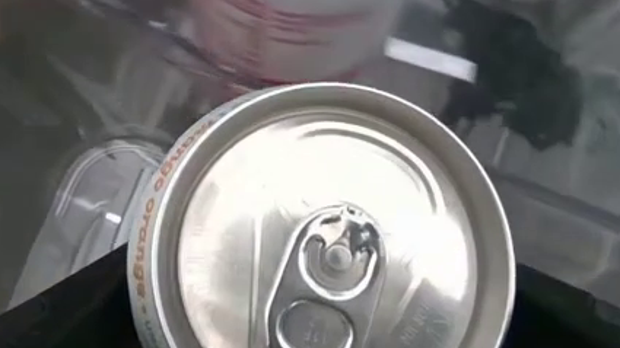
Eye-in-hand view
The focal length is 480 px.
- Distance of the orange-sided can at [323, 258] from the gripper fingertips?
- 4.0 cm, roughly.
